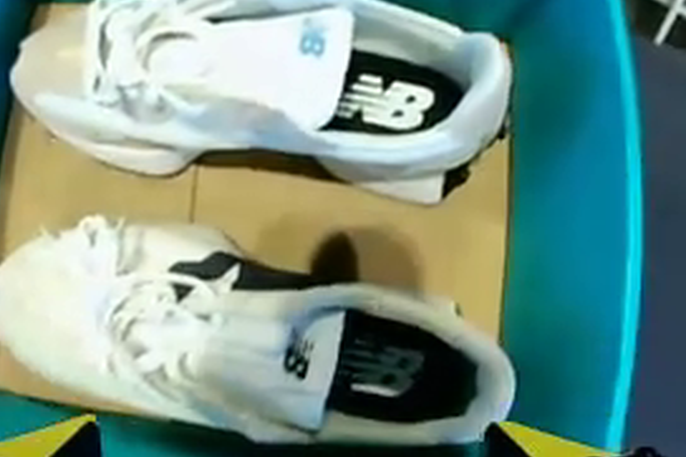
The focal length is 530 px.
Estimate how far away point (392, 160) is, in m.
0.26
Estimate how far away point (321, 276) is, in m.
0.33
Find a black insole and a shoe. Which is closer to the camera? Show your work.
Black insole: pixel (399, 372), depth ≈ 28.6 cm
Shoe: pixel (152, 319), depth ≈ 23.3 cm
Depths: 23.3 < 28.6
Closer to the camera: shoe
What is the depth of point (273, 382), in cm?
21.9
